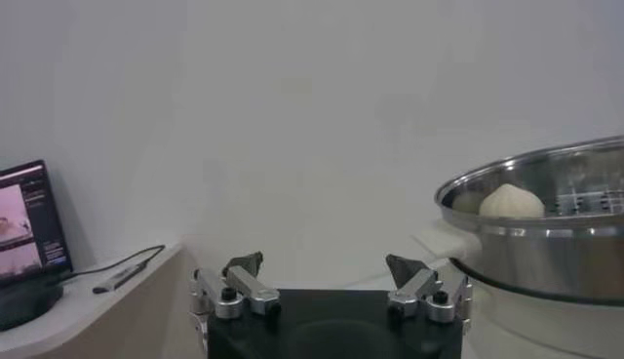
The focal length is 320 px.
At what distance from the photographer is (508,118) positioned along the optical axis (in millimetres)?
663

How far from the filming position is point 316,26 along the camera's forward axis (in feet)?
2.156

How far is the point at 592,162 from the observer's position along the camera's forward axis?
0.433 metres

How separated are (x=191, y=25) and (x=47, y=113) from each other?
37.7cm

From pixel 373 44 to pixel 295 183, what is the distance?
1.089ft

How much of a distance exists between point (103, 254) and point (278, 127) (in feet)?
1.629

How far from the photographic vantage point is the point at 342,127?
681 mm

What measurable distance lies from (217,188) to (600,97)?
2.674ft

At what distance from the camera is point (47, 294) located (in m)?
0.496

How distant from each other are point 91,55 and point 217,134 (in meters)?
0.320

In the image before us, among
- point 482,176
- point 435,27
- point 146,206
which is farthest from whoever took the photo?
point 146,206

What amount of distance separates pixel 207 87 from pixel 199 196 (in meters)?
0.236

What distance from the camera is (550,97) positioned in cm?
65.2

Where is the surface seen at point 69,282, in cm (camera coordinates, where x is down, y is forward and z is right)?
(19.7, 61.6, -47.3)

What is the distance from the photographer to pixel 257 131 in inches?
27.08

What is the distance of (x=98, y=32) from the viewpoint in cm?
67.6

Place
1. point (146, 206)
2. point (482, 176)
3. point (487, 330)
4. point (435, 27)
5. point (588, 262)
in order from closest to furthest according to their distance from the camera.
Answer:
point (588, 262)
point (487, 330)
point (482, 176)
point (435, 27)
point (146, 206)

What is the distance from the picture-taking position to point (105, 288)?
48.4cm

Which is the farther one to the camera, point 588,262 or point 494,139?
point 494,139

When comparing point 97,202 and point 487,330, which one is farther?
point 97,202

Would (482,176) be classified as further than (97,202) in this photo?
No

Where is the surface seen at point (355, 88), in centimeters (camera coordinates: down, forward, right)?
(-19.3, 67.0, 8.8)

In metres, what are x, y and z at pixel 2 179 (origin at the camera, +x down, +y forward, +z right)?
(-0.002, 0.690, -0.675)
